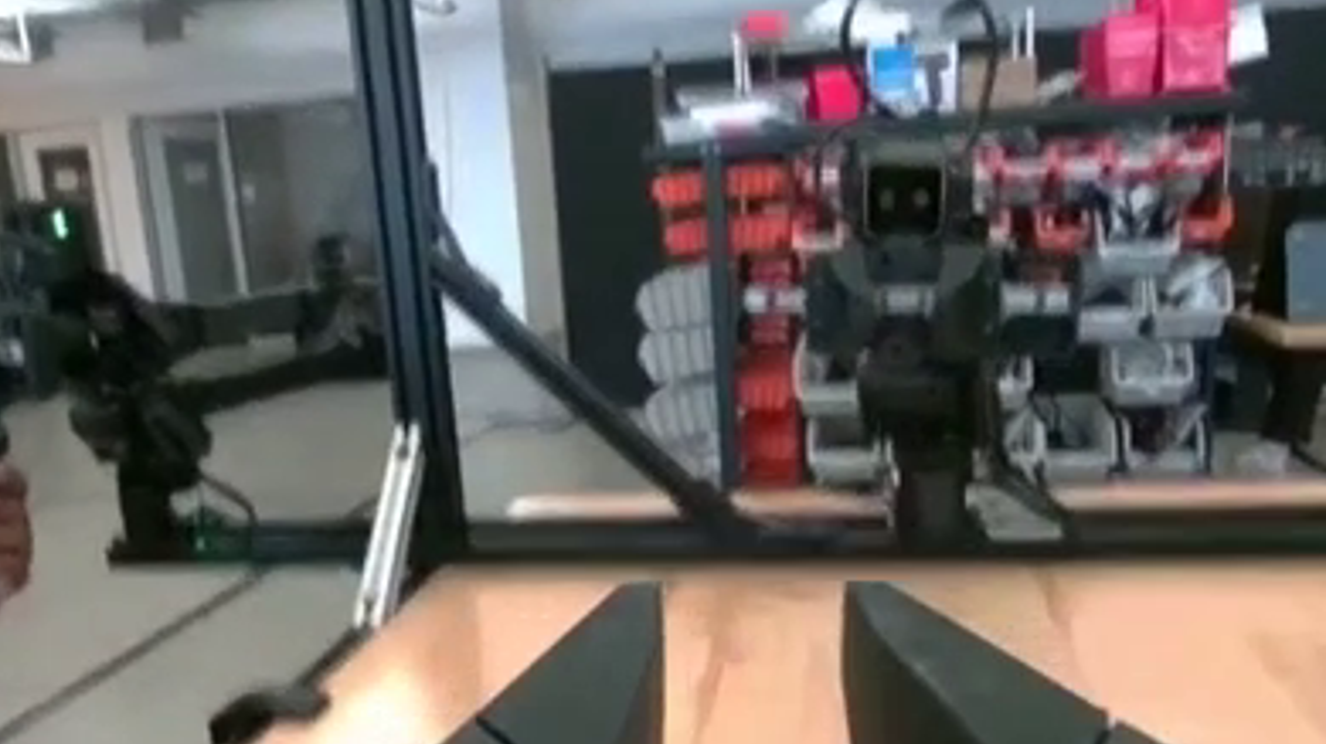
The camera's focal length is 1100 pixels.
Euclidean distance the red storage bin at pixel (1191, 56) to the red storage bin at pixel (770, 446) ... 131 cm
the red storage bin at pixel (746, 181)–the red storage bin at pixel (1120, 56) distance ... 92 cm
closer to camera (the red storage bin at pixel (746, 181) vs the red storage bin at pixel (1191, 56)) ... the red storage bin at pixel (1191, 56)
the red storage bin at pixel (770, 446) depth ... 289 cm
